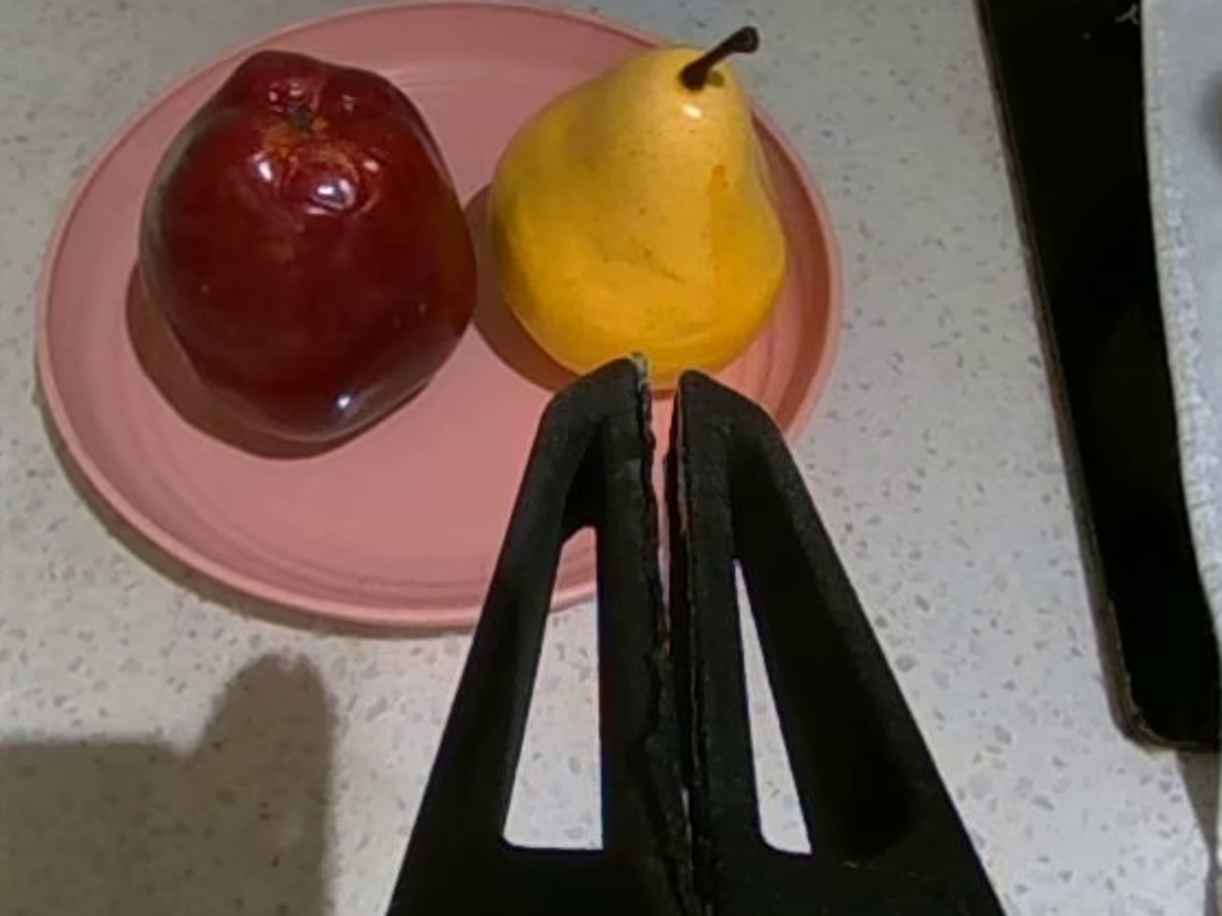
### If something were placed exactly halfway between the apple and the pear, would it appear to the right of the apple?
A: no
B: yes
B

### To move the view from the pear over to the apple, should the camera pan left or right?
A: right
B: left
B

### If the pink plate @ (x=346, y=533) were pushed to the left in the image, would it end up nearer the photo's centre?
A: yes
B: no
B

